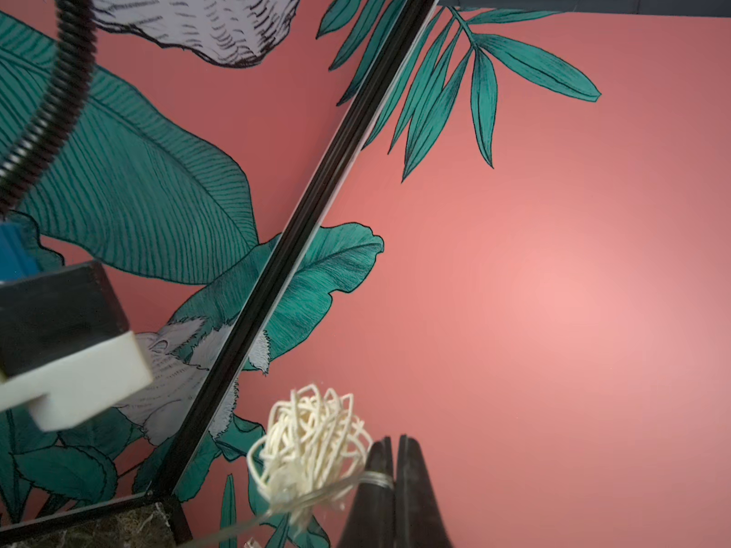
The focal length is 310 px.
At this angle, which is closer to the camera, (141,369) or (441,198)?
(141,369)

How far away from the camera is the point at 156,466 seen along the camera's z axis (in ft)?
1.918

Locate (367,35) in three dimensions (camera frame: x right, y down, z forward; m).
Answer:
(0.005, -0.365, 0.514)

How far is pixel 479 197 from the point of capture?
41.6cm

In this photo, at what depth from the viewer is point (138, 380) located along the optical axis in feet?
0.376

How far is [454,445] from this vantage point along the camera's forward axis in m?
0.348

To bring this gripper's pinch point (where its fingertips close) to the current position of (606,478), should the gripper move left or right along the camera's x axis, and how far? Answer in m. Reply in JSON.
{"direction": "right", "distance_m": 0.220}

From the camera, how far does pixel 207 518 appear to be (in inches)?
20.56

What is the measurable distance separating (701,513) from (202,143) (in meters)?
0.630

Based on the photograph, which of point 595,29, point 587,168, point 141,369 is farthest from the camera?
point 595,29

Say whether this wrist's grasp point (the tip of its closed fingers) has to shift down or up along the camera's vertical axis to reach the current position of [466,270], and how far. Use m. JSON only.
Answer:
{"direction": "up", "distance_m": 0.057}

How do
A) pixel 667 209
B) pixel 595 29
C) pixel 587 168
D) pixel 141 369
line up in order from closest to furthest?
pixel 141 369 → pixel 667 209 → pixel 587 168 → pixel 595 29

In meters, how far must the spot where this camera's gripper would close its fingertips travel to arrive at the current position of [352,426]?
0.037

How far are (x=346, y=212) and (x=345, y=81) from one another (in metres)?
0.199

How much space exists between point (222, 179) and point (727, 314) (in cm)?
59.0

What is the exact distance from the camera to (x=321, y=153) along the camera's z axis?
549 millimetres

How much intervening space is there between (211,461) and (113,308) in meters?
0.564

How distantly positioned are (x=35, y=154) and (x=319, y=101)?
1.485 feet

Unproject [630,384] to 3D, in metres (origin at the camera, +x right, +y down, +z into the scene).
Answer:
(0.260, 0.101, 0.277)

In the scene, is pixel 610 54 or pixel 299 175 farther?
pixel 299 175

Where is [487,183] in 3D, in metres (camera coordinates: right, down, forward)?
(0.170, -0.117, 0.416)

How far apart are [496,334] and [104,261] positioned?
487mm

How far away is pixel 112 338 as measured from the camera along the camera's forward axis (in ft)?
0.359

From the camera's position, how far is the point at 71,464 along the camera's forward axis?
48.0 cm

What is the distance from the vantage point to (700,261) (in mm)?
273

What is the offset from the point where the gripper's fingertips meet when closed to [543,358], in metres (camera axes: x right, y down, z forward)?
(0.190, 0.034, 0.229)

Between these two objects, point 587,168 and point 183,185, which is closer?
point 587,168
